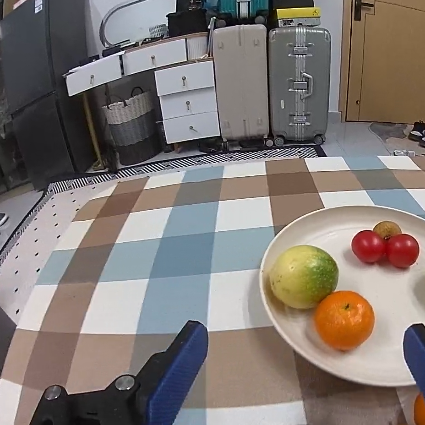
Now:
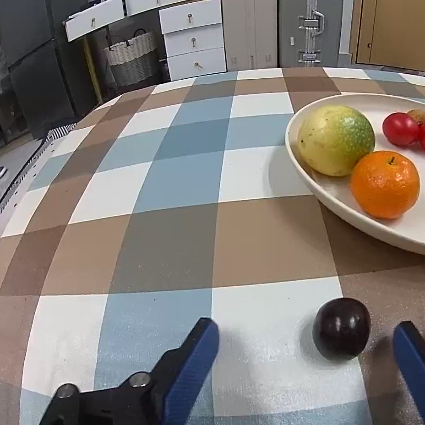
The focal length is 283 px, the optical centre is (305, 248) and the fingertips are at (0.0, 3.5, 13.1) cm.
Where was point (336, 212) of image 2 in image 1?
[299, 352]
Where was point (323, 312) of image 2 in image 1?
out of view
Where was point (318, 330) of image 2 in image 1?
out of view
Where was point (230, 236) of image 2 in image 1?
[217, 364]
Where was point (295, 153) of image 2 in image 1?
[267, 292]
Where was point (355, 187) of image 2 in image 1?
[318, 325]
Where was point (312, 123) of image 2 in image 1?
[280, 270]
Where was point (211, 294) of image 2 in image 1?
[205, 414]
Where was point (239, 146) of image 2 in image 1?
[223, 268]
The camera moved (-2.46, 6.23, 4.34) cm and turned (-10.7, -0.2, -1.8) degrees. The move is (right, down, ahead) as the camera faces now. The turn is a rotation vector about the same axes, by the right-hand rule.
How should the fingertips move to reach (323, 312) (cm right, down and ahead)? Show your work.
In image 1: out of view, so can't triangulate
Depth ≈ 13.2 cm
Right of the camera = (x - centre x) * depth / focal length = (323 - 305) * 13.2 / 283 = 0.8 cm
Down from the camera = (y - centre y) * depth / focal length = (312 - 248) * 13.2 / 283 = 3.0 cm
Offset = (right, down, depth) - fingertips = (0.8, 3.0, 13.2) - (0.0, 3.5, 13.1) = (0.8, -0.5, 0.1) cm
Would the fingertips close on that exact spot? yes
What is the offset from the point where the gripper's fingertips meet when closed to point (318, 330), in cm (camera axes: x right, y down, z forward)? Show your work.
In image 1: out of view, so can't triangulate
Depth ≈ 13.0 cm
Right of the camera = (x - centre x) * depth / focal length = (318 - 305) * 13.0 / 283 = 0.6 cm
Down from the camera = (y - centre y) * depth / focal length = (330 - 248) * 13.0 / 283 = 3.8 cm
Offset = (right, down, depth) - fingertips = (0.6, 3.8, 13.0) - (0.0, 3.5, 13.1) = (0.6, 0.3, -0.1) cm
Would the fingertips close on that exact spot? yes
